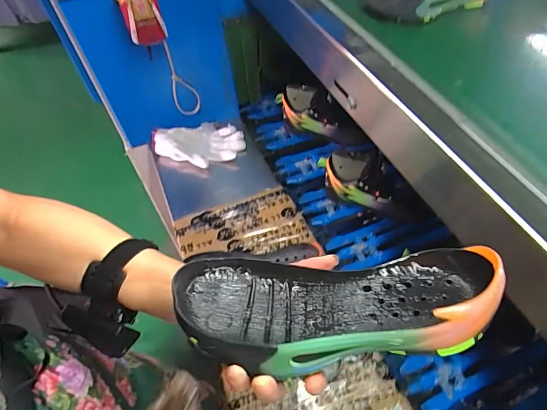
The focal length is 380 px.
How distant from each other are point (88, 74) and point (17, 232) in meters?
0.65

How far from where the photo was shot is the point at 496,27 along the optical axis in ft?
1.82

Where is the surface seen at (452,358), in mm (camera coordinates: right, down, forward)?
(300, 258, 589)

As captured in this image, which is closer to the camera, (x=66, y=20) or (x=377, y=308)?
(x=377, y=308)

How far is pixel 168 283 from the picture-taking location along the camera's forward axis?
14.61 inches

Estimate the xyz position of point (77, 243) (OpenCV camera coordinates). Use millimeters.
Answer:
(-177, 38, 384)

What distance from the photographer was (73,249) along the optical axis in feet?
1.26

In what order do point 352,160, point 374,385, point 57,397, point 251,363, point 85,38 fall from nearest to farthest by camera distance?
point 251,363 < point 57,397 < point 374,385 < point 352,160 < point 85,38

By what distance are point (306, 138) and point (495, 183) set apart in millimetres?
719

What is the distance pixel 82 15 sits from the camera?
81.3cm

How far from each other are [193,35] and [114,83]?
0.21m

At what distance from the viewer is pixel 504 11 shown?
555 mm

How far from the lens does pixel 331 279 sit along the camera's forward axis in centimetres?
31.8

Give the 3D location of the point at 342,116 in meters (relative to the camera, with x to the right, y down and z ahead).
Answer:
(0.169, -0.208, 0.909)

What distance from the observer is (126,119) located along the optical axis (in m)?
0.99

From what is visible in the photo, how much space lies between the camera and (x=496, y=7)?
0.55 m

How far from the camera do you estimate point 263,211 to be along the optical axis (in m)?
0.81

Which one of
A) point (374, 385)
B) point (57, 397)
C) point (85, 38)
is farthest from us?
point (85, 38)

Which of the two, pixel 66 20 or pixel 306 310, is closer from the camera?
pixel 306 310

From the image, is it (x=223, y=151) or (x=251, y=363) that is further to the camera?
(x=223, y=151)

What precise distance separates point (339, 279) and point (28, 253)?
0.28 meters

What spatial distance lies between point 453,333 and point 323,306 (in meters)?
0.10
